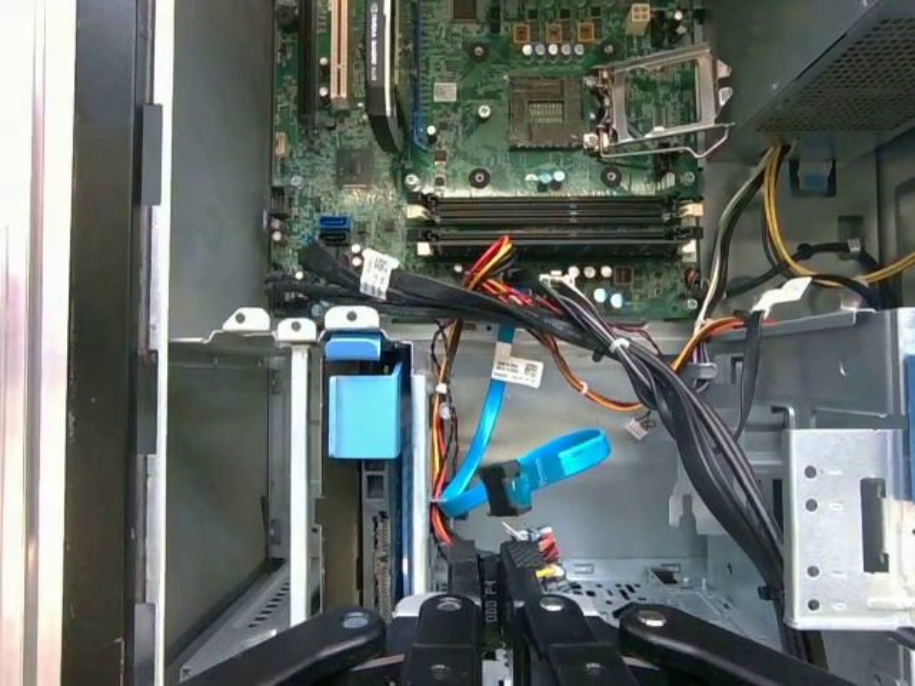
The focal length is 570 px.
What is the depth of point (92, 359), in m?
0.166
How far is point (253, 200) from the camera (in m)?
0.302
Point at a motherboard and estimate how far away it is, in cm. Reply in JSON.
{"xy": [443, 127], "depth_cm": 32.7}
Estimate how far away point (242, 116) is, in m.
0.283
